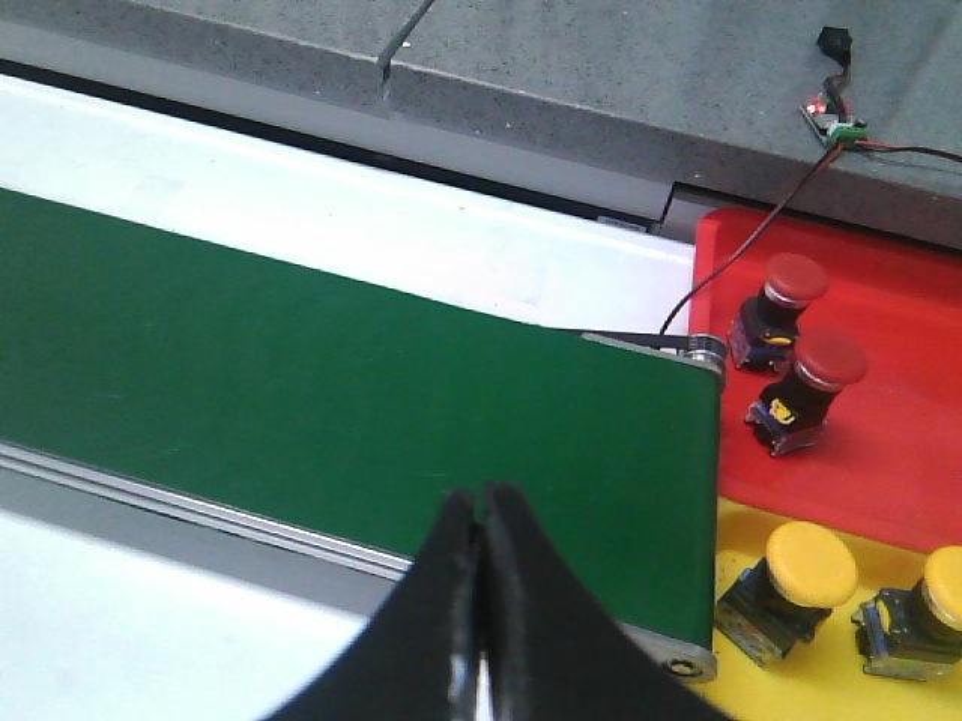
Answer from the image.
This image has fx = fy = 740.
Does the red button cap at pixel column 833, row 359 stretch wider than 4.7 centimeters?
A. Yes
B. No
B.
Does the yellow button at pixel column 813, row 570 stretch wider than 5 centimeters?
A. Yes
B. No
B.
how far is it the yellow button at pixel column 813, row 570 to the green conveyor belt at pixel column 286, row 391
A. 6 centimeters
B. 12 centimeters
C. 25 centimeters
C.
